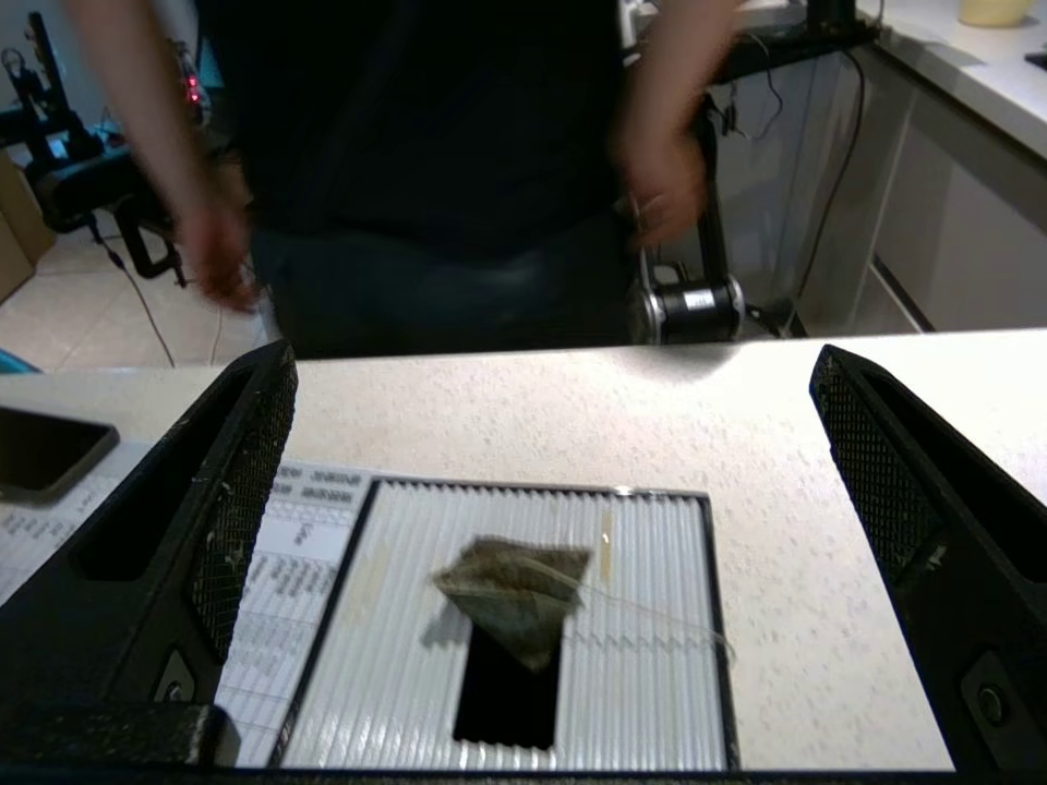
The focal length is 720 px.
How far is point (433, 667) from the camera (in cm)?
22.6
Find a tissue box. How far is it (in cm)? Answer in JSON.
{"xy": [648, 677], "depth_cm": 21.8}
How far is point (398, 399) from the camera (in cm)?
57.0
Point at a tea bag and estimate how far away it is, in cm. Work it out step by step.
Pixel: (519, 594)
Endpoints: (474, 540), (564, 618)
Size in pixels = √((564 − 474)² + (618 − 540)²) = 119 px
Real size ≈ 3.9 cm
Distance from the camera = focal length × real size / size in pixels = 720 × 3.9 / 119 = 23.6 cm
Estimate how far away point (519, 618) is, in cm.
23.4
